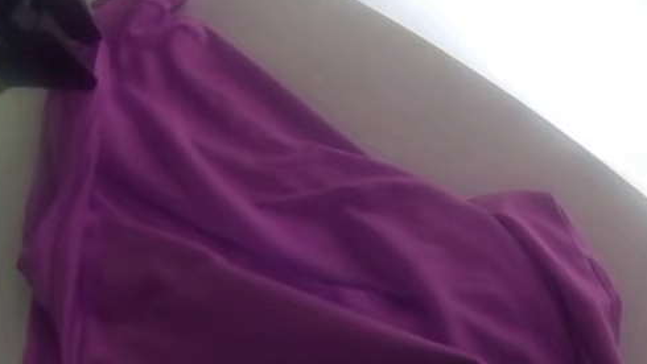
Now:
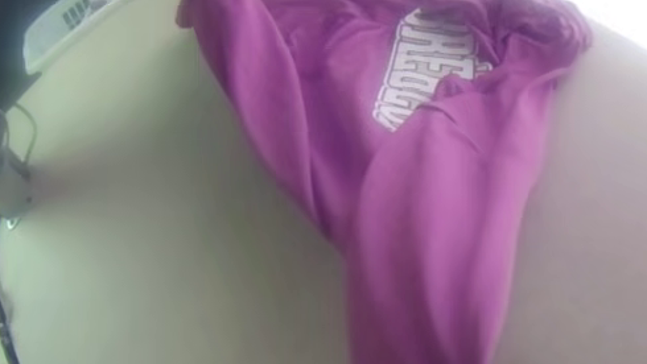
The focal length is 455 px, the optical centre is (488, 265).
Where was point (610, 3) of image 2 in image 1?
[512, 49]
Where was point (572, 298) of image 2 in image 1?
out of view
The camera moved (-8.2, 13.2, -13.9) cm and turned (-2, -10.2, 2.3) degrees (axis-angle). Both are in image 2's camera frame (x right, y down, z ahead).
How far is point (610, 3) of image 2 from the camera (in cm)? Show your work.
In image 1: (512, 49)
Lens distortion: too large to triangulate
Depth: about 53.3 cm
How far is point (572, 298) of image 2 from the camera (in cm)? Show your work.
In image 1: out of view, so can't triangulate
Depth: about 34.7 cm
